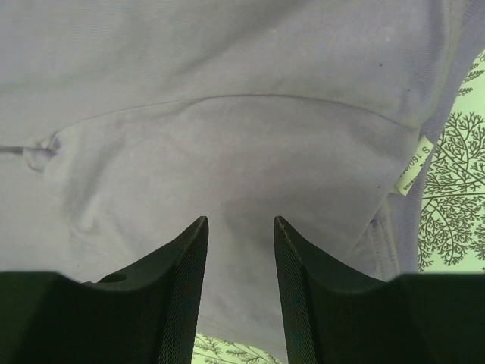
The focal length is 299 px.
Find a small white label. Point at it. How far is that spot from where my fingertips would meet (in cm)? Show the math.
Where the fingertips would meet: at (239, 223), depth ≈ 14.9 cm
Small white label: at (411, 167), depth ≈ 14.4 cm
Forward = object depth − fingertip depth = 14.4 − 14.9 = -0.5 cm
Right of the fingertips ≈ 8.3 cm
Down from the fingertips ≈ -2.8 cm
Straight-line distance = √(forward² + right² + down²) = √((-0.5)² + 8.3² + (-2.8)²) = 8.8 cm
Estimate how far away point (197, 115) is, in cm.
16.8
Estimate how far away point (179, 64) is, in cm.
16.1
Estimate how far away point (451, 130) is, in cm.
13.4
